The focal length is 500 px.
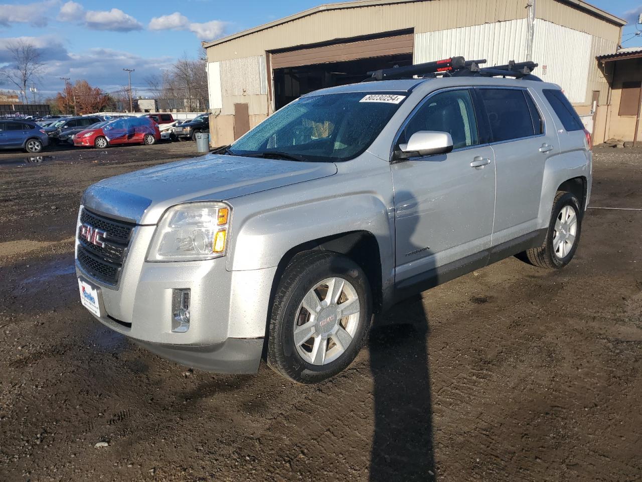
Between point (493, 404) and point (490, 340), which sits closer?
point (493, 404)

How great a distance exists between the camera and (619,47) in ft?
71.8

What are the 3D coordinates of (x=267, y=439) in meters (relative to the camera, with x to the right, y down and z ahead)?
(-0.30, 1.09, 2.76)

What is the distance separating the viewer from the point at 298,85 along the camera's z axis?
27.7m

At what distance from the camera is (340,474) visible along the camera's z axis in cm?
247

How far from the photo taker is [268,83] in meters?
22.2

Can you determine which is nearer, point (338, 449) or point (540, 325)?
point (338, 449)

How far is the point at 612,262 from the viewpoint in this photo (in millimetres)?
5621

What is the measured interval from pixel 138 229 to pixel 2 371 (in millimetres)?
1735

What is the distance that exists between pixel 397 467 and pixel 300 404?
0.78m

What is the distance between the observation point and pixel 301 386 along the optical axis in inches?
130

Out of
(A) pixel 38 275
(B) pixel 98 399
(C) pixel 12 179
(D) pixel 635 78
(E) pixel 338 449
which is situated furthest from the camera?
(D) pixel 635 78

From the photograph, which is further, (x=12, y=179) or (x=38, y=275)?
(x=12, y=179)

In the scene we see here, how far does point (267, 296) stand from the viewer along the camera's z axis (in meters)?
2.79

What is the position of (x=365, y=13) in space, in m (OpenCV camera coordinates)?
(1.55, -7.94, 17.59)

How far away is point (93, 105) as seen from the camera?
79.2 metres

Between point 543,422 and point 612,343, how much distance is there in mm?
1289

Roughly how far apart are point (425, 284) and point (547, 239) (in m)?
1.93

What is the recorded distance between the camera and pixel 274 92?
22.5 m

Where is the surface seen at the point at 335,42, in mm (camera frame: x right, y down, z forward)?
(569, -7610, 19375)

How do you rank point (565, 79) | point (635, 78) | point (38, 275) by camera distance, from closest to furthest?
point (38, 275) → point (565, 79) → point (635, 78)

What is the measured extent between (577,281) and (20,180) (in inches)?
552

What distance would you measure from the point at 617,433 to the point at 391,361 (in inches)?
54.8
